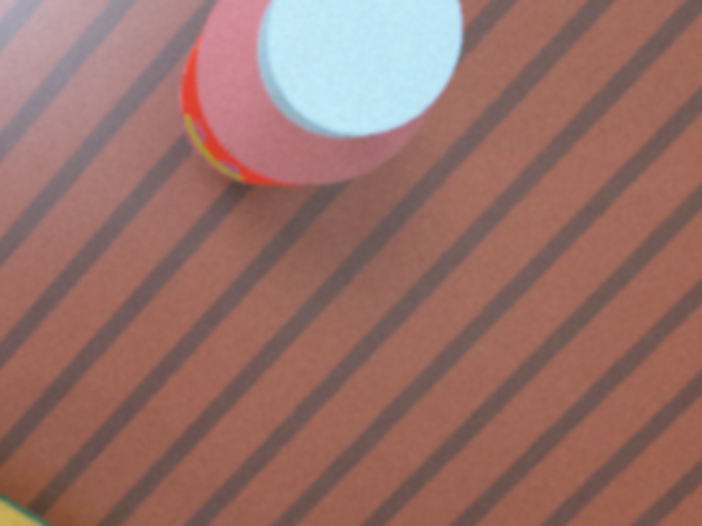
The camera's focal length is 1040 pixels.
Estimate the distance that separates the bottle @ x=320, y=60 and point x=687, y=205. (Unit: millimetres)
174 millimeters.
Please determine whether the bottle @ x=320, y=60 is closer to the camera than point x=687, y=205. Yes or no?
Yes.
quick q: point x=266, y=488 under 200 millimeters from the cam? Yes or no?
No.
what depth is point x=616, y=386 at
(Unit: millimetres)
320 millimeters.
